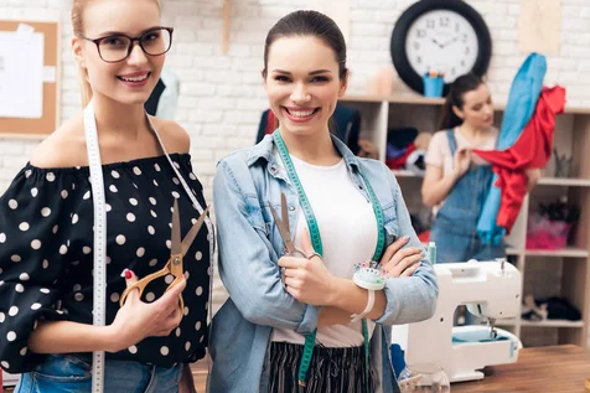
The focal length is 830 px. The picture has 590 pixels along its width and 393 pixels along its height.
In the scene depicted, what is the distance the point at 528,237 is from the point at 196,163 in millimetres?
2213

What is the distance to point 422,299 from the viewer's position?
183 centimetres

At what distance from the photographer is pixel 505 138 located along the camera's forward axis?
4.45 meters

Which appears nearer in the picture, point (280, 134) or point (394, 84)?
point (280, 134)

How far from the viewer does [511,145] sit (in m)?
4.41

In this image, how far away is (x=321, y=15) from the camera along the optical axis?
186 centimetres

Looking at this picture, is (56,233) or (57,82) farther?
(57,82)

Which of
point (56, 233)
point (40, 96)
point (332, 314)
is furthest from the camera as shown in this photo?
point (40, 96)

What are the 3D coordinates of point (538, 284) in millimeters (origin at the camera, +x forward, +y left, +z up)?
(5771, -1679, -607)

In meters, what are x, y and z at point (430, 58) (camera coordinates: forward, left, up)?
(5.43, -0.89, 0.90)

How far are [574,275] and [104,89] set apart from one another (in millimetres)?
4706

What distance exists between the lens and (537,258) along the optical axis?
5.75 meters

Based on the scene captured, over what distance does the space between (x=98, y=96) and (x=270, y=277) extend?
0.50 meters

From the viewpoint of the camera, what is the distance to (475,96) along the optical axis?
14.6ft

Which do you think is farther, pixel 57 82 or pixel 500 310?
pixel 57 82

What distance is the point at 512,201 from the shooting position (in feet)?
14.5

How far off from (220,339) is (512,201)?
9.62 ft

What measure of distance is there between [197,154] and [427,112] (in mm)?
1571

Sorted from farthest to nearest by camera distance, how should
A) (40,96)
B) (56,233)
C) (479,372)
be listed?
(40,96) > (479,372) > (56,233)

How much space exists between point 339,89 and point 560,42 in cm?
423

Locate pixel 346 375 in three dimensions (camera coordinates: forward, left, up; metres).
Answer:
(1.83, -0.11, -0.39)

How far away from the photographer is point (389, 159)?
5242 millimetres

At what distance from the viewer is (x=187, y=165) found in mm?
1768
